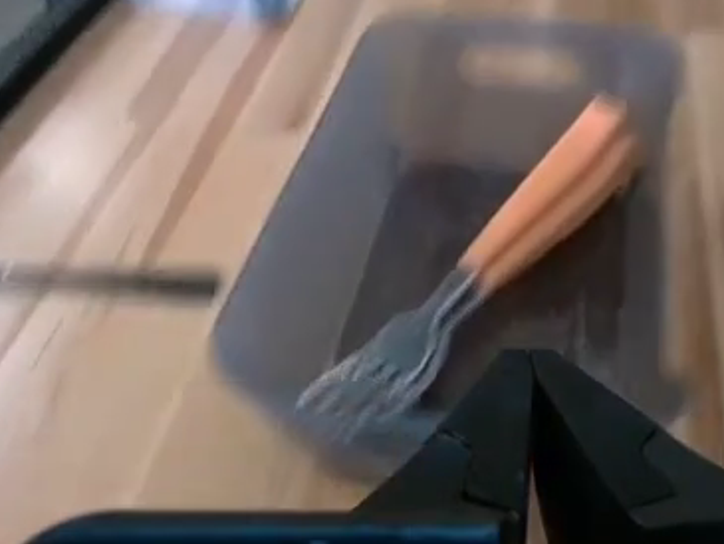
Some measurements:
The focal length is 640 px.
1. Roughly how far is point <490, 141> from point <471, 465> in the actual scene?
28.9cm
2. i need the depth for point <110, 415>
28.3cm
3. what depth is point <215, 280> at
32.1cm
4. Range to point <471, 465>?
6.4cm
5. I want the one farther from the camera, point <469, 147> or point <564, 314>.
point <469, 147>
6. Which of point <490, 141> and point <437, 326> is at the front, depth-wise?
point <437, 326>
